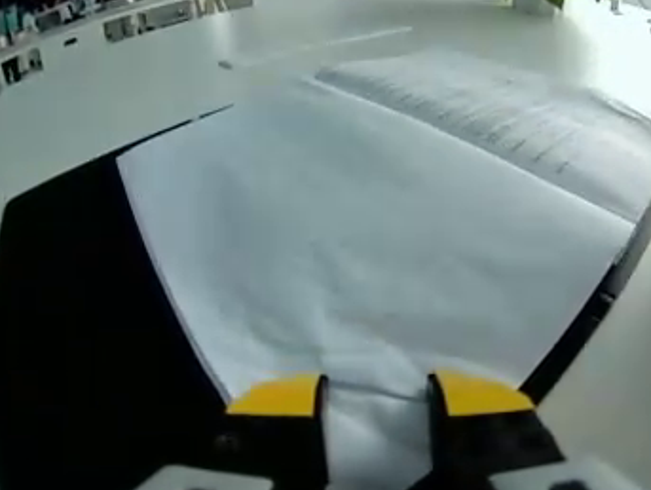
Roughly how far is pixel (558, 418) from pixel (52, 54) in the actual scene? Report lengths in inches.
95.7 inches
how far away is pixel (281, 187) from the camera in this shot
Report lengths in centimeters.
22.2 centimeters
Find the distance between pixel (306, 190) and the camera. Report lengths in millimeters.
216 millimeters
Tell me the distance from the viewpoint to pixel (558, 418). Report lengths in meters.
0.108 meters
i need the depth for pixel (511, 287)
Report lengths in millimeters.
147 millimeters
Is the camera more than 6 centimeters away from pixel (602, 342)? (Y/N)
Y
